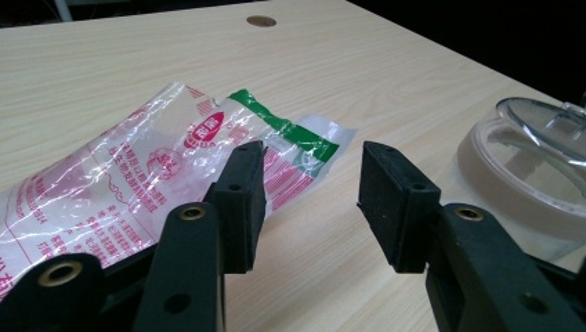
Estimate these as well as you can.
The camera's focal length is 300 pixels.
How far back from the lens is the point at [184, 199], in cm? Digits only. 15.8
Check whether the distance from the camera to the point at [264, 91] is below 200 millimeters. No.
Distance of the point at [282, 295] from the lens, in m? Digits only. 0.182
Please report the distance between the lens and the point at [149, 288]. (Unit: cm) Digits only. 5.2
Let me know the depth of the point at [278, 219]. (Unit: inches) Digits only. 8.7
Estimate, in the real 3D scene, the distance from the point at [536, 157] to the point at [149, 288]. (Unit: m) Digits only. 0.196
